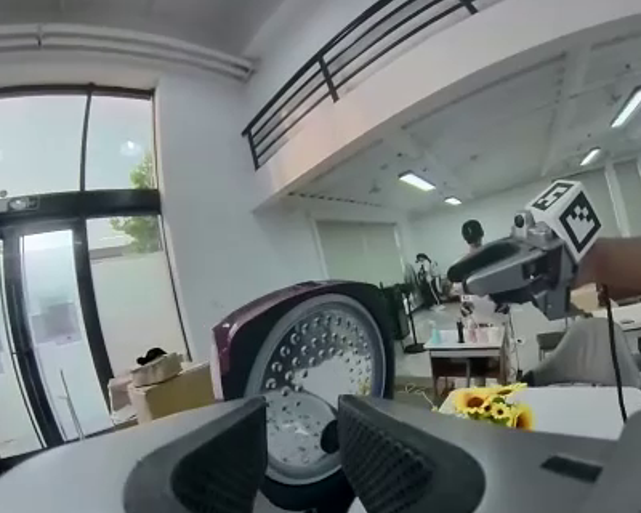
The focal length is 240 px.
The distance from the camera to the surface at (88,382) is 5.4 ft.
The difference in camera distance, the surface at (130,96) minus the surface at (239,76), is -2.8 ft.
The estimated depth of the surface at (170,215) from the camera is 8.2 ft.
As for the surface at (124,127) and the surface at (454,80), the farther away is the surface at (124,127).
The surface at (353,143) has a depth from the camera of 7.3 ft.
